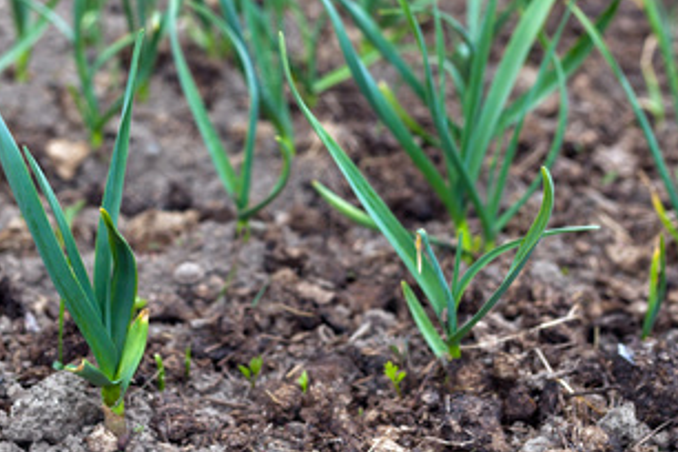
**Question:** Where along the depth axis is the tiny green seedling at x=654, y=289, counting from the camera (cm)?
**Answer:** 61.6

**Question:** What's the distance from my viewpoint to point x=280, y=375 (cm)?
**Answer:** 62.6

**Question:** dist the tiny green seedling at x=654, y=289 to point x=393, y=379 (cm)?
**Answer:** 14.3

**Question:** What is the true 3D distance from point x=202, y=251 to point x=280, y=375 (cm)?
**Answer:** 11.1

